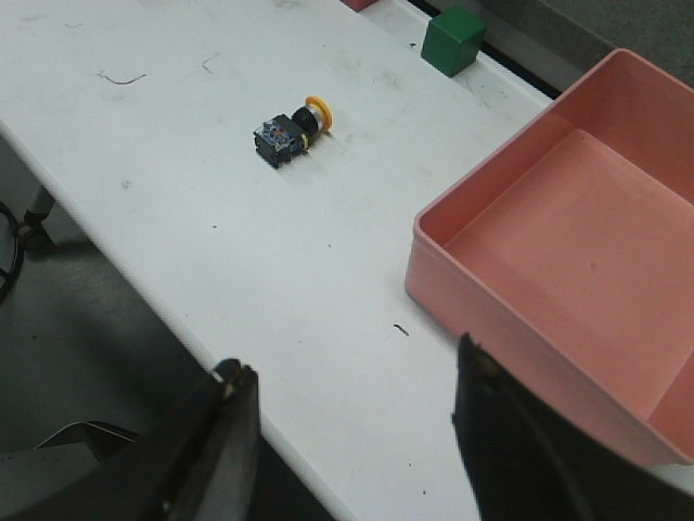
### Distance of the point at [235, 161] from the lens?
~0.531 m.

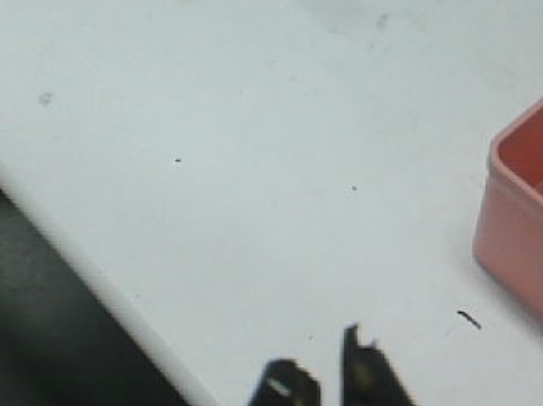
### Distance of the point at [410, 379] from the lens?
~0.432 m.

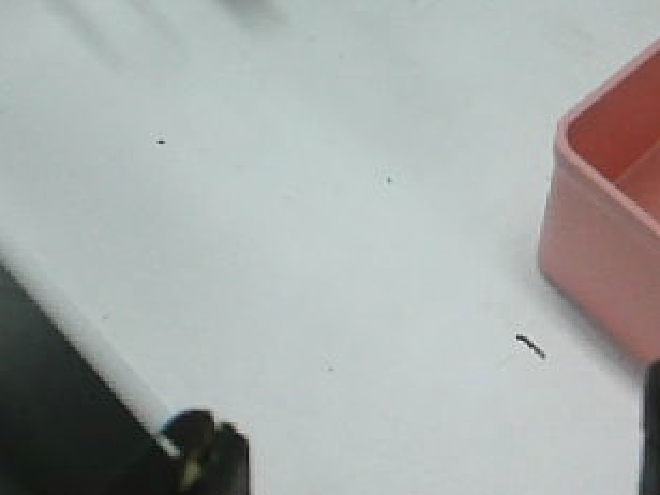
### Distance of the point at [118, 140] from the lens?
~0.495 m.

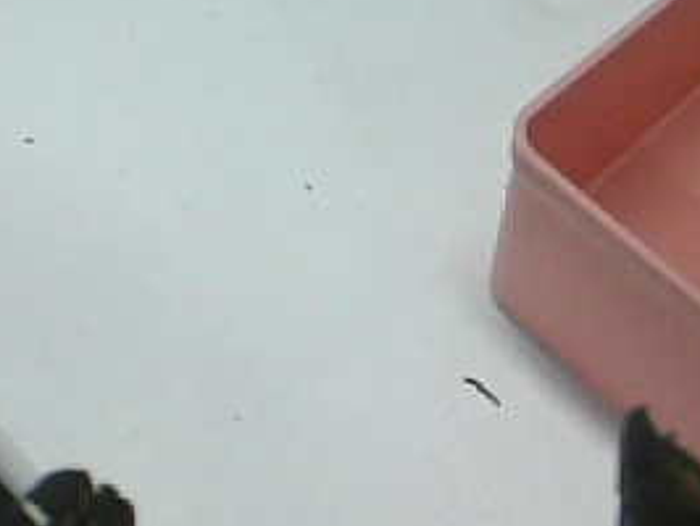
### Distance of the point at [198, 106] from the lens?
~0.503 m.

